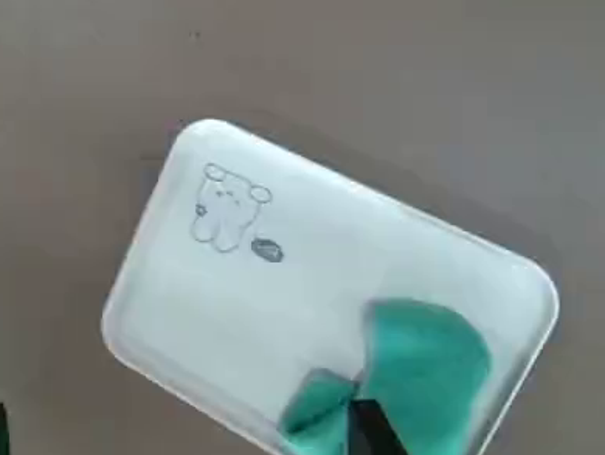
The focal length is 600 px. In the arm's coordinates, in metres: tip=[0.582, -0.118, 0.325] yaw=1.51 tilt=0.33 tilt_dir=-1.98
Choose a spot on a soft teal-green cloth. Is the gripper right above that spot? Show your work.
Soft teal-green cloth: pixel (425, 371)
Spot straight below the gripper: (335, 264)
Offset right in the picture ≈ 0.064 m
Offset up in the picture ≈ -0.069 m
Picture right, in the arm's axes = (cos(yaw), sin(yaw)) = (cos(1.51), sin(1.51)) = (0.061, 0.998)
Picture up, in the arm's axes = (-sin(yaw), cos(yaw)) = (-0.998, 0.061)
Move = offset right × picture right + offset up × picture up = 0.064 × (0.061, 0.998) + (-0.069) × (-0.998, 0.061) = (0.073, 0.060) m
Target = tip + move = (0.582, -0.118) + (0.073, 0.060) = (0.655, -0.058) m
Distance to move = √(0.073² + 0.060²) = 0.094 m
Lined up (within 0.02 m)? 0.094 ≥ 0.02, so no
